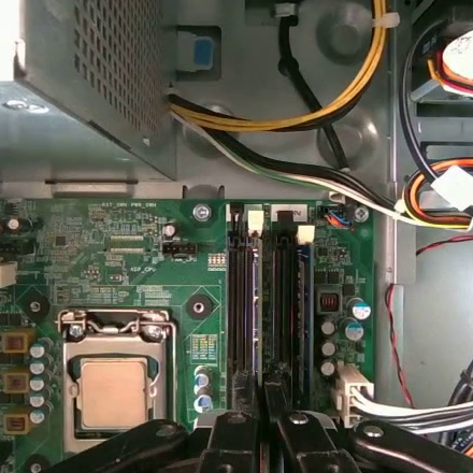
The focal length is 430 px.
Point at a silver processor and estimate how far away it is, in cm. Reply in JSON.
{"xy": [114, 388], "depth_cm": 18.9}
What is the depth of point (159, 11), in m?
0.16
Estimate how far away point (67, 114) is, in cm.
7.2
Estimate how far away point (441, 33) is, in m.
0.14
